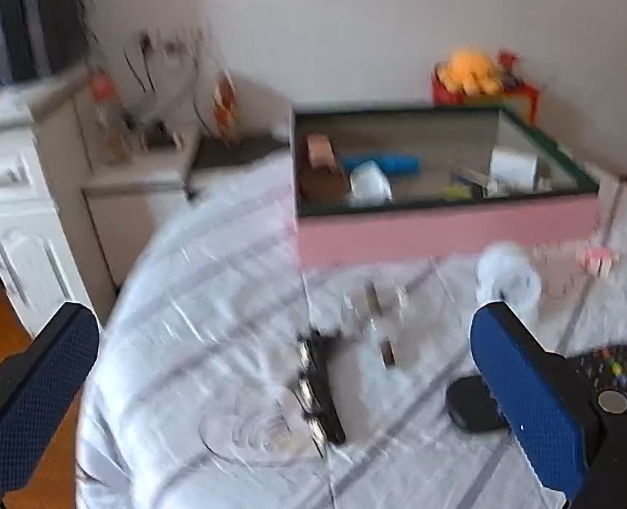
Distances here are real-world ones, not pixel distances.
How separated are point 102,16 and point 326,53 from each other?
2.447 ft

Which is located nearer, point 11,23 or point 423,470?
point 423,470

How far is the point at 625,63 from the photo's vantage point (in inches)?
57.27

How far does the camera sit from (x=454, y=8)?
1.291 metres

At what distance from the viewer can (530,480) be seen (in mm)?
204

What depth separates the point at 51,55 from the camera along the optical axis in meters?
0.960

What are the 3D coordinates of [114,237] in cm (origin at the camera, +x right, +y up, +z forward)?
(-57.2, 3.6, 121.6)

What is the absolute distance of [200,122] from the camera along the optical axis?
4.635 feet

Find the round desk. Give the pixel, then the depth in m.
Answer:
[437,499], 0.204 m

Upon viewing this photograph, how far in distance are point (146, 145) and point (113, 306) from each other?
20.19 inches

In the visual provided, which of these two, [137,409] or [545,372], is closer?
[545,372]

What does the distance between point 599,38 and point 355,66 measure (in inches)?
41.21

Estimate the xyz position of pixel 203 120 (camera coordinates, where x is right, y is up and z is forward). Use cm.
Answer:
(-36.5, 43.9, 141.1)

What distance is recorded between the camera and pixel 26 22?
2.852 ft

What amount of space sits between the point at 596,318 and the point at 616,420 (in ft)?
0.932

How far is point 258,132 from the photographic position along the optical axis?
144.2cm

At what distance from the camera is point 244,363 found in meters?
0.288
